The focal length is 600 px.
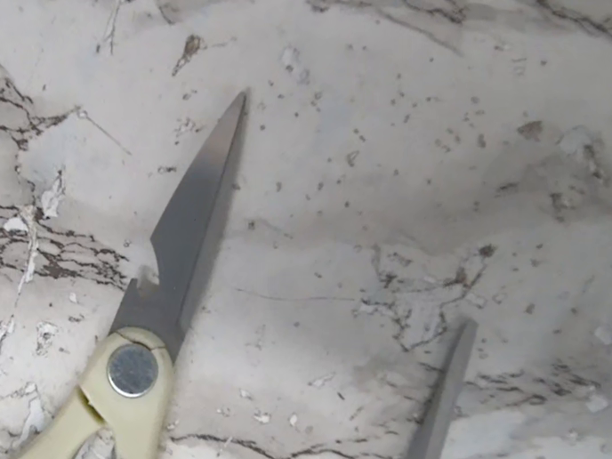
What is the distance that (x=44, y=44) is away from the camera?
7.39 inches

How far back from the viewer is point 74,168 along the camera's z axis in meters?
0.184

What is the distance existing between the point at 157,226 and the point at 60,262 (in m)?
0.033

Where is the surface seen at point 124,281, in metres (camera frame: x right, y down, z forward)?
(-0.057, 0.015, 0.183)

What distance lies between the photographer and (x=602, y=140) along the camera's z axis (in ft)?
0.713

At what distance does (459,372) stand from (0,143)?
0.513 feet

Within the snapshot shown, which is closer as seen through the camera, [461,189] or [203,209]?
[203,209]

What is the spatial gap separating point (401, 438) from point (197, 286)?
75mm

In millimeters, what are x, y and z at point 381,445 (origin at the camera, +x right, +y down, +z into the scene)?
(21, 62, 192)

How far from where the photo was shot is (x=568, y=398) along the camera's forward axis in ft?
0.673

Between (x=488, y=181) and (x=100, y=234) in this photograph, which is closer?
(x=100, y=234)

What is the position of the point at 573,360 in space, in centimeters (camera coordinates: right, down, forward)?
(7.4, 3.8, 20.7)

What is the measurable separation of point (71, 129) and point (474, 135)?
0.123 meters

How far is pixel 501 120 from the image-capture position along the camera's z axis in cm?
21.2

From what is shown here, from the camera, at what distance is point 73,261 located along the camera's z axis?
181 millimetres

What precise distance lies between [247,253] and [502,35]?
0.318 feet

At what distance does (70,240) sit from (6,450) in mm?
67

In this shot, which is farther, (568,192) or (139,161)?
(568,192)

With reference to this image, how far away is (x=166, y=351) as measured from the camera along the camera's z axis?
176 mm

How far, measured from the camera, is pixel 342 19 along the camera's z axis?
207 millimetres

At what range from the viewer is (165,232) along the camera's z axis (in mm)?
182
